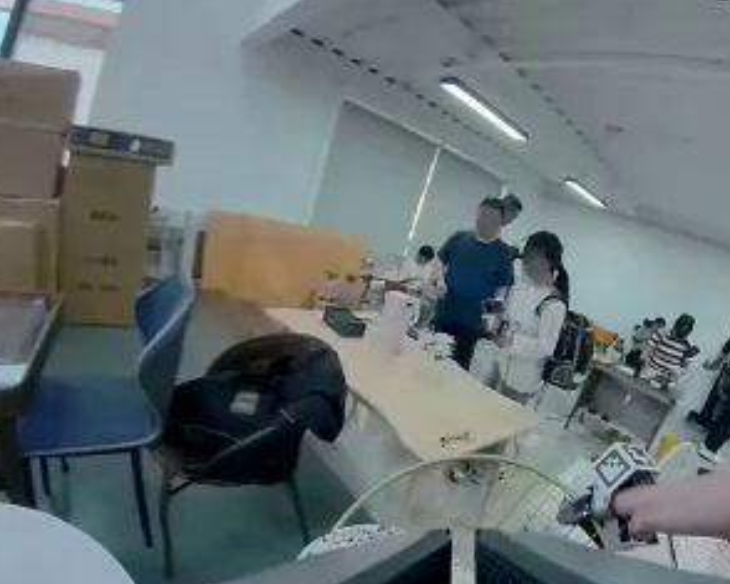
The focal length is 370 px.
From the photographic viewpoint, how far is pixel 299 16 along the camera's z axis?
2624mm

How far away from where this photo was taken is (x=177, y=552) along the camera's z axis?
106.8 centimetres

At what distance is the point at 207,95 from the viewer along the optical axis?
3208mm

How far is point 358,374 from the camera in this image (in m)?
1.601

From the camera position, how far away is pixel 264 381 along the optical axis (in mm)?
1209

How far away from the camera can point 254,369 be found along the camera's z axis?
121.8 centimetres

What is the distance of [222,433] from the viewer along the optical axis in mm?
1039

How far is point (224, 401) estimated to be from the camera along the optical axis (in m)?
1.146
